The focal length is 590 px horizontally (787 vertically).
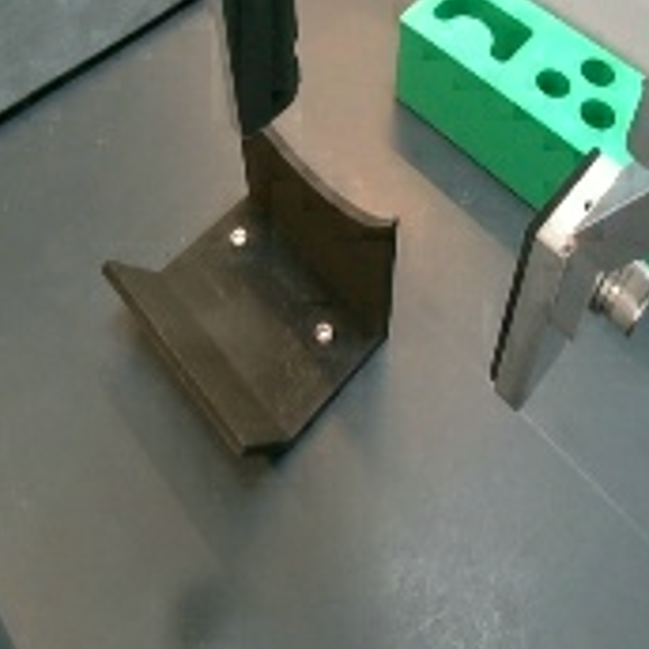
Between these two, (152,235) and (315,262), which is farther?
(152,235)

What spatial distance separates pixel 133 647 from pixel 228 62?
0.215 metres

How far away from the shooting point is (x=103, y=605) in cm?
28.1

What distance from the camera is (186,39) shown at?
1.549ft

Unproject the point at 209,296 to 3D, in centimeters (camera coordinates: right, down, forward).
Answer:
(-6.8, -1.2, 35.1)

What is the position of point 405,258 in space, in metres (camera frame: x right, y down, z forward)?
(0.051, -0.031, 0.370)

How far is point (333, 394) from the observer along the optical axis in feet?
1.063

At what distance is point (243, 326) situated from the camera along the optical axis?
1.118 feet

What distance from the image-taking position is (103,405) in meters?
0.329

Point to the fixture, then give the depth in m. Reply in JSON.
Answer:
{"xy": [262, 322], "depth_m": 0.342}

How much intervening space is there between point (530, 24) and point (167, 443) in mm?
307

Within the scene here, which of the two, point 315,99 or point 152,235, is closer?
point 152,235

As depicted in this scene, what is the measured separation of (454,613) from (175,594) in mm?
133

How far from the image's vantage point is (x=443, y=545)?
288 millimetres

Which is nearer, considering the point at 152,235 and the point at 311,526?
the point at 311,526

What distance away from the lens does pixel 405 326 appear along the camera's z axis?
347mm

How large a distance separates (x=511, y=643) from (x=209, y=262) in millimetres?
230

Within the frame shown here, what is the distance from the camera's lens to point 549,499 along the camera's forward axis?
0.972 ft
